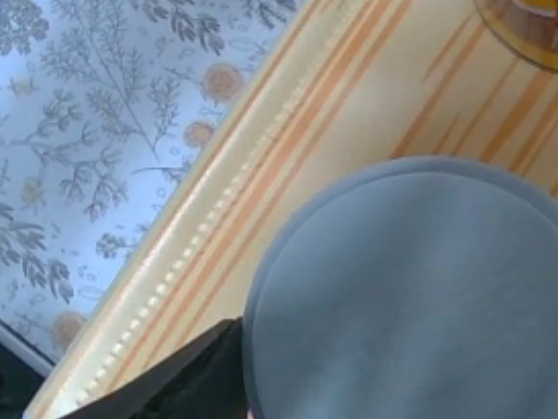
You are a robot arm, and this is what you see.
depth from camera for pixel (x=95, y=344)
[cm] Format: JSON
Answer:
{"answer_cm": 22.4}
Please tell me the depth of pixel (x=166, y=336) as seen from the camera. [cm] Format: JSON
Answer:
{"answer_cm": 22.0}
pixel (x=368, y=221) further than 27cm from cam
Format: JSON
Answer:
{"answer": false}
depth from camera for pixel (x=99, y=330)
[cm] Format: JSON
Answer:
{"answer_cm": 22.5}
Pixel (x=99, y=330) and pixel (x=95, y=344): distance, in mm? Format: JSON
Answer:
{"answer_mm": 4}
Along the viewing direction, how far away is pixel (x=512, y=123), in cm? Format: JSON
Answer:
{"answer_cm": 20.5}
